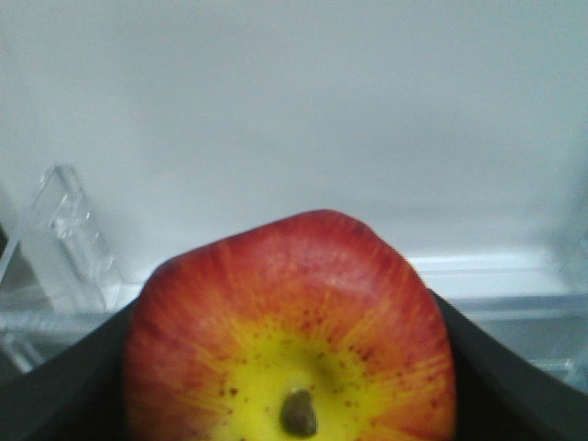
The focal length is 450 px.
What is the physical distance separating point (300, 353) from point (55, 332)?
17.1 cm

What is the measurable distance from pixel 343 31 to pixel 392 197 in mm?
94

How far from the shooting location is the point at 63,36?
0.198 meters

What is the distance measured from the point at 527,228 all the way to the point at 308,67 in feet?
0.540

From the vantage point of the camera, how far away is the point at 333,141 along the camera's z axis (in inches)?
9.08

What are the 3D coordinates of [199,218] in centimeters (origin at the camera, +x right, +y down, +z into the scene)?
(-5.3, 0.6, 25.7)

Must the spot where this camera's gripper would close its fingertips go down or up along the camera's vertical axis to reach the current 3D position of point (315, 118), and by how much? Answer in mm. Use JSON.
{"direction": "up", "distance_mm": 74}

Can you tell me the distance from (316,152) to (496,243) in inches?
5.02

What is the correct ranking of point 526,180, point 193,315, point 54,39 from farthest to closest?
point 526,180 → point 54,39 → point 193,315

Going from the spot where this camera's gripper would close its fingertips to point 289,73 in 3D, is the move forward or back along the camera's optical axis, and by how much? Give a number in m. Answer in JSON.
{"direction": "forward", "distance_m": 0.089}

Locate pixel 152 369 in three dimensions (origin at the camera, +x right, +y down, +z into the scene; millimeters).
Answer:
(-24, 27, 76)

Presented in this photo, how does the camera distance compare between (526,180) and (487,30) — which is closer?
(487,30)

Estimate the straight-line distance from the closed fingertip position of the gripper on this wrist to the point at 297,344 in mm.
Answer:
42

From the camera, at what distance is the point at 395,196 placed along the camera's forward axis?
0.251 meters

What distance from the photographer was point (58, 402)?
66 millimetres

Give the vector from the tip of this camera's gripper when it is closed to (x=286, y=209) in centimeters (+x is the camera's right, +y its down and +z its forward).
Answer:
(-0.4, -2.9, 13.4)

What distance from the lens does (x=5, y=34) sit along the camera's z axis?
19.6 cm

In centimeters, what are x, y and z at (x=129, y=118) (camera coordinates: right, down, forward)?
(-8.0, -4.3, 22.0)

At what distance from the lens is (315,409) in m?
0.079

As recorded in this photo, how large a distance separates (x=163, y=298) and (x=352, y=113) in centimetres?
16.4

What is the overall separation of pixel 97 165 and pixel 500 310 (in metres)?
0.213

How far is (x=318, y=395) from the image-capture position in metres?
0.080

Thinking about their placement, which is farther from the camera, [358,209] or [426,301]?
[358,209]

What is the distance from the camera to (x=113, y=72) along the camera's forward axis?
20.8 cm

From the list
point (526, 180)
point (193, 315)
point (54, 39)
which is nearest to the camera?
point (193, 315)

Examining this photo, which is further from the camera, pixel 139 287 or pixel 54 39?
pixel 139 287

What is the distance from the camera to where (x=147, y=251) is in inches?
10.55
